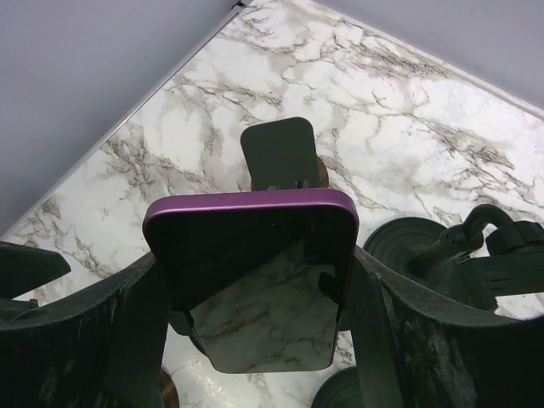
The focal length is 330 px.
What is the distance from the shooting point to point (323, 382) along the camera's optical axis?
33.2 cm

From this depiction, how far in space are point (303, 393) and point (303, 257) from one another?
273mm

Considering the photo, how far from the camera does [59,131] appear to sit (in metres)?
0.466

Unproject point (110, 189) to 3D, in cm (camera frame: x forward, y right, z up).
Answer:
(44.8, -22.1, 2.3)

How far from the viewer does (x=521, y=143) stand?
0.378 m

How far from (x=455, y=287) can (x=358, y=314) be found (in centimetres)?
6.6

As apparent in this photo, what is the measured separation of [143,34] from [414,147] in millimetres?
406

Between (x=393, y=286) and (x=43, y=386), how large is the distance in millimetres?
83

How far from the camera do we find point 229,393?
343 mm

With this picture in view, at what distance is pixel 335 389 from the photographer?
317 mm

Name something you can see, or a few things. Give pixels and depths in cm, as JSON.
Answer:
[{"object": "glossy purple-edged rectangular phone", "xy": [251, 246], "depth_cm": 11.3}]

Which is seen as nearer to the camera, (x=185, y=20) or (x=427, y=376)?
(x=427, y=376)

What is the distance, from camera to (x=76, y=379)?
0.072 metres

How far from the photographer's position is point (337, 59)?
1.498 feet

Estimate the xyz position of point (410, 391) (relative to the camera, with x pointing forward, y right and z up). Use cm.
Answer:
(7.4, 3.1, -4.2)

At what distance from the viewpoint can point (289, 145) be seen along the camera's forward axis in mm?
313

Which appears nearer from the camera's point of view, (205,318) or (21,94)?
(205,318)

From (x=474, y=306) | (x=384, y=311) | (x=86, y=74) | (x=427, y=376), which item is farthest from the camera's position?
(x=86, y=74)
